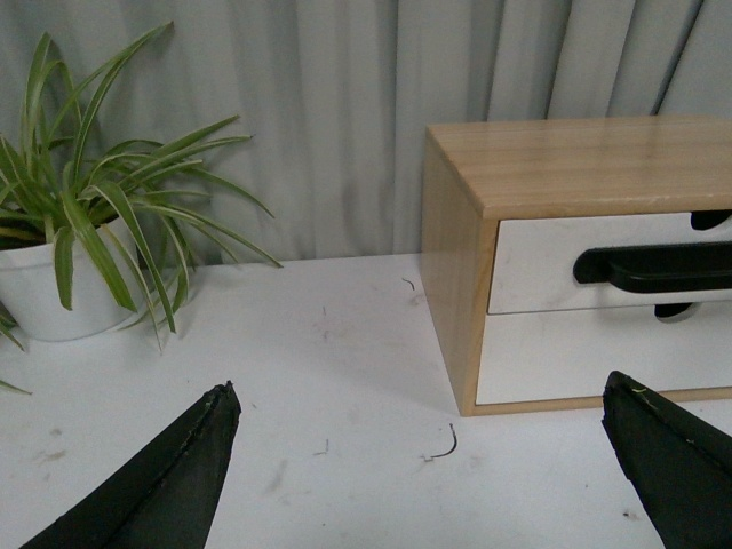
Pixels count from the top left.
depth margin the point at <580, 16> over the potted plant at <69, 257>:
0.108 meters
the point at <388, 345> compared to the point at <598, 299>, nearer:
The point at <598, 299>
camera distance difference the point at <256, 122> vs the point at <341, 484>:
0.211 meters
far object the point at <368, 100> vs the point at <585, 360>:
The point at <368, 100>
measured distance the potted plant at <69, 257> to the point at <341, 484>:
0.301 meters
d(the point at <580, 16>, the point at <256, 122>):
0.393 meters
